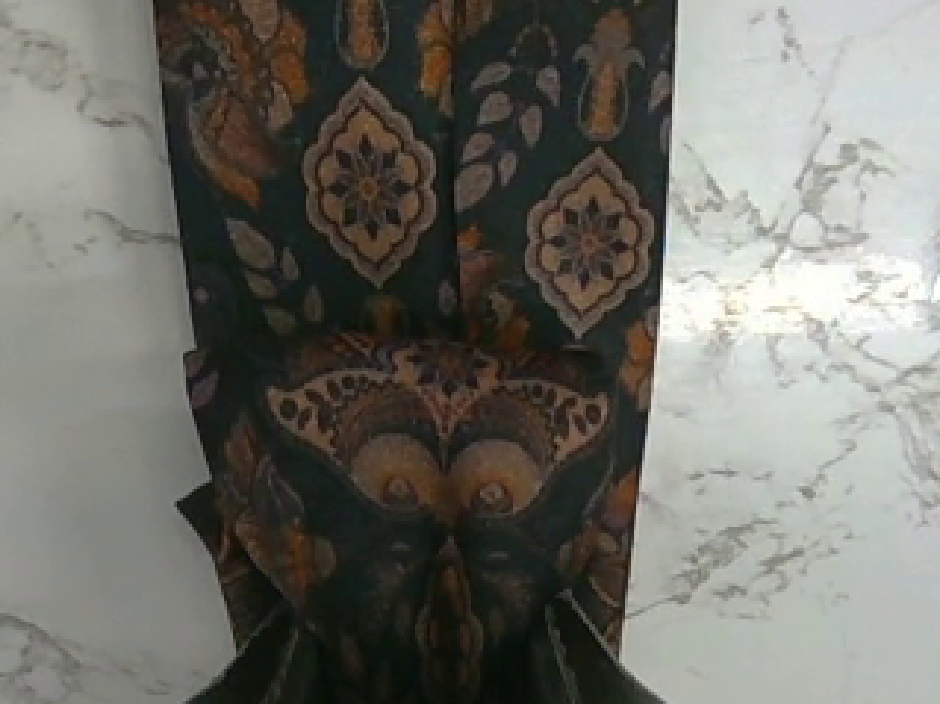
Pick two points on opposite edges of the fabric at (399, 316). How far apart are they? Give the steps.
Actual span ~ 5.6 cm
Opposite edges: (193, 316), (655, 316)
Span in the image = 655 - 193 = 462 px
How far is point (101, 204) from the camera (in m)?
0.140
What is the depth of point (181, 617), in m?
0.161
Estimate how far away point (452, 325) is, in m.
0.139
